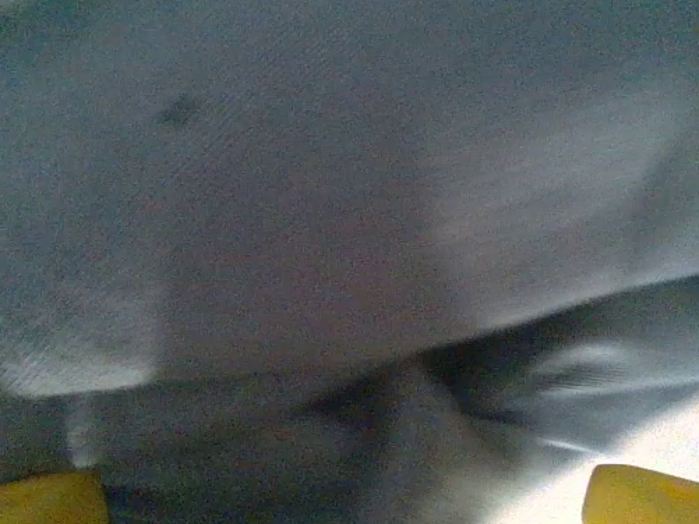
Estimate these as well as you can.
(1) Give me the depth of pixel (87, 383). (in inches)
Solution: 3.1 inches
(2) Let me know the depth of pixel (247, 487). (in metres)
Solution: 0.092 metres
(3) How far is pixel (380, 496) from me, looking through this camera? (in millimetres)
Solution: 98 millimetres
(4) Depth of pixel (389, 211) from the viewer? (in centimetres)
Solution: 9.0 centimetres
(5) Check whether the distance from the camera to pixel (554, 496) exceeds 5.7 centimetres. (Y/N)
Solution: Y
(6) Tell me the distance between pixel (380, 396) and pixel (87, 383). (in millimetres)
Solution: 50 millimetres
